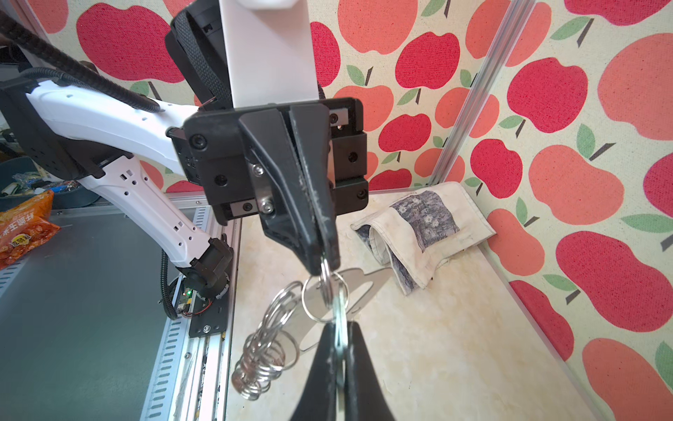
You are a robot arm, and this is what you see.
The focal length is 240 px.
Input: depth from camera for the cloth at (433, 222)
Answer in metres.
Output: 0.677 metres.
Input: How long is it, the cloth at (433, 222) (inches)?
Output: 13.7 inches.
